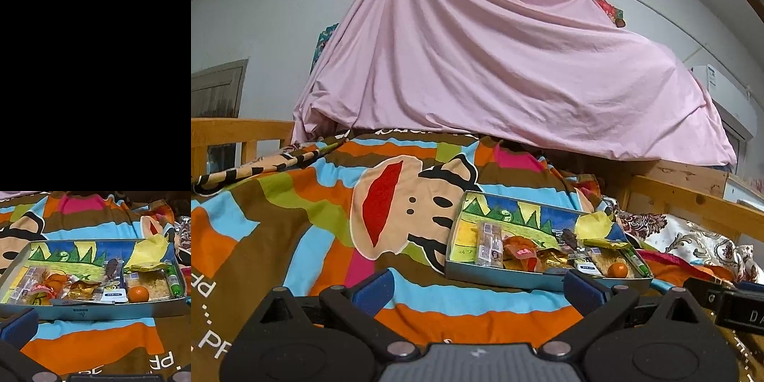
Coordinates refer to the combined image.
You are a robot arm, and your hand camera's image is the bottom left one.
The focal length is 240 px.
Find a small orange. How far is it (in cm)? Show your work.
Location: (138, 294)
Endpoints: (128, 294), (149, 294)
Size in the image = 149 - 128 = 21 px
Actual size ≈ 3.3 cm
Depth = focal length * actual size / size in the image = 240 * 3.3 / 21 = 37.7 cm
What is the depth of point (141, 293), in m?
0.362
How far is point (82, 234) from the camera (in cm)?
61.8
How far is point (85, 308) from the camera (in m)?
0.367
